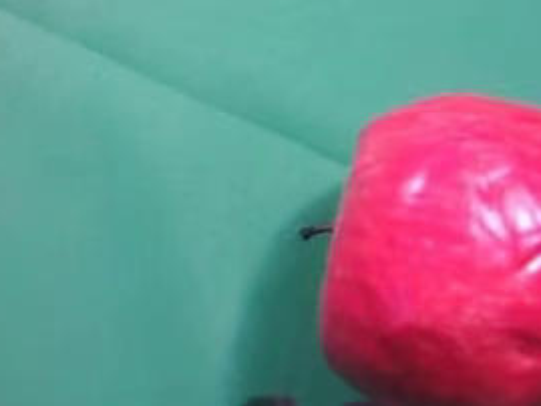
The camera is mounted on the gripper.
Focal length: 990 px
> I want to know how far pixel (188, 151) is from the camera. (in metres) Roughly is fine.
about 0.28 m
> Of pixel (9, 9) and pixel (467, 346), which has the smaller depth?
pixel (467, 346)
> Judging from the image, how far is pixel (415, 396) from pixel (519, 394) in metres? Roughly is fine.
about 0.02 m
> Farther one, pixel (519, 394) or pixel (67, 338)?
pixel (67, 338)
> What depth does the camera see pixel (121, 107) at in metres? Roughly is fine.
about 0.28 m
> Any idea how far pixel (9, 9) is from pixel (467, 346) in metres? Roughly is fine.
about 0.17 m
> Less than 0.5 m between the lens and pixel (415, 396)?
yes
